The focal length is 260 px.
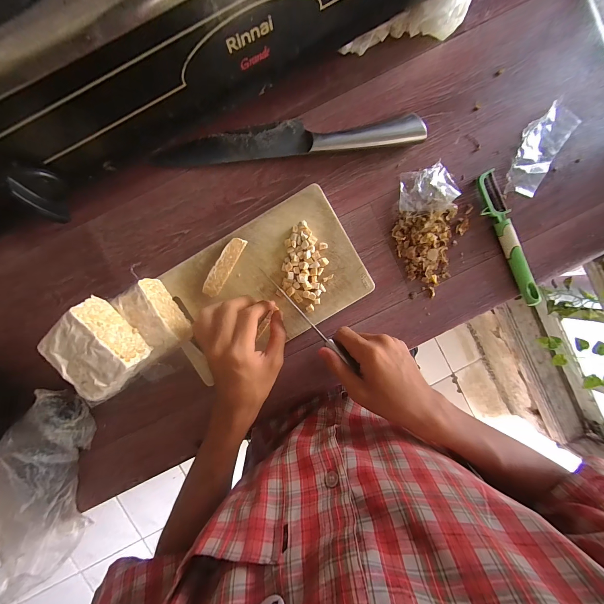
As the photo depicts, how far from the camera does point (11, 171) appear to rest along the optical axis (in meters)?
0.212

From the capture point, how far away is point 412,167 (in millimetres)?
316

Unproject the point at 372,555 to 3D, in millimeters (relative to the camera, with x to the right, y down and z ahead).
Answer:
(45, 162, 165)

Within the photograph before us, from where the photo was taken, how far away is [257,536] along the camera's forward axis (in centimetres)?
19.7

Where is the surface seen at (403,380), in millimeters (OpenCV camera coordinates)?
(100, 78, 256)

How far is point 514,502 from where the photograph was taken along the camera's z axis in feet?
0.644

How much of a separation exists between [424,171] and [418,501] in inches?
13.08

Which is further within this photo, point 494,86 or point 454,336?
point 454,336

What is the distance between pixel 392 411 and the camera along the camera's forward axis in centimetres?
25.9

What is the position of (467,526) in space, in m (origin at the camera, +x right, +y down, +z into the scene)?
(0.110, 0.149, 0.172)

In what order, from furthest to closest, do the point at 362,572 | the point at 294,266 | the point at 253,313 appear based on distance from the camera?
the point at 294,266, the point at 253,313, the point at 362,572

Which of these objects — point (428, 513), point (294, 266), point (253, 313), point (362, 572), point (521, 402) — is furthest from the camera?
point (521, 402)

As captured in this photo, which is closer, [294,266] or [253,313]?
[253,313]

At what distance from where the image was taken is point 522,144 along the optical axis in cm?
31.5

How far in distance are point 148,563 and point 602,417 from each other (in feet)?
4.266

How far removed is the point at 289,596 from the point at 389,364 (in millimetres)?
182

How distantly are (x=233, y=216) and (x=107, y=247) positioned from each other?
6.26 inches

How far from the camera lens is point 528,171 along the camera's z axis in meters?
0.314

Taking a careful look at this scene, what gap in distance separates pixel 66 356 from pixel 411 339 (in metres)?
0.376

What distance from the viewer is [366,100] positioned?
12.35 inches

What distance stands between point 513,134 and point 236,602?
51.8 centimetres

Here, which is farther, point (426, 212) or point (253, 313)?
point (426, 212)

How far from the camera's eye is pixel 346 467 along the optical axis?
0.231 meters
